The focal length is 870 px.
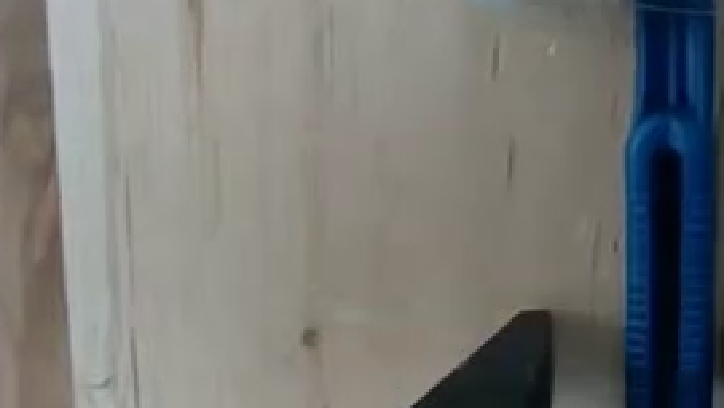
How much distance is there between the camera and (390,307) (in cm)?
9.8

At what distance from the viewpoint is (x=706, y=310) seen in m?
0.084

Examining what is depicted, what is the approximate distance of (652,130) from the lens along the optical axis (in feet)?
0.266

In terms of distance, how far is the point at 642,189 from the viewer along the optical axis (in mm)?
83

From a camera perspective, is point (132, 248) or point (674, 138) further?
point (132, 248)

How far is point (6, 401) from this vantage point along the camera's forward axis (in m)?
0.110

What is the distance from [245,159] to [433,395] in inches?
1.29

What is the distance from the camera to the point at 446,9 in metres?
0.088

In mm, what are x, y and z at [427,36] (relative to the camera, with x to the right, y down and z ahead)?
(7, -17, 89)

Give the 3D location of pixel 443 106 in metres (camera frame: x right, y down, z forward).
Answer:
(0.009, -0.010, 0.091)

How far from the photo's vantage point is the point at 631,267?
3.36 inches

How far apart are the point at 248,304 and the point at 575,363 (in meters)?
0.037

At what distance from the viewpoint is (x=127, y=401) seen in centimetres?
10.7

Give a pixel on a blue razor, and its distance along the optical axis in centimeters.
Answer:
[669, 267], 8.4 centimeters

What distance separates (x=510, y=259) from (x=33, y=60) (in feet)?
0.175
